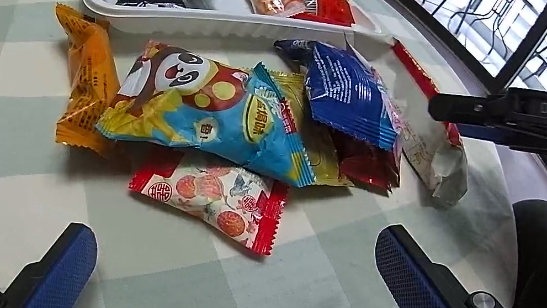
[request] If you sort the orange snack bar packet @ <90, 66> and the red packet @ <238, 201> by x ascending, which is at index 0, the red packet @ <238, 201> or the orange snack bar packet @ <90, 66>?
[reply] the orange snack bar packet
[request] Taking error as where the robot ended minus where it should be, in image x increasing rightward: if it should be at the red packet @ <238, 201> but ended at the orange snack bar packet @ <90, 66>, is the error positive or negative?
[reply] negative
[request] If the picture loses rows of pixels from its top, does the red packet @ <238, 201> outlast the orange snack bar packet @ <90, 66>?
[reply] yes
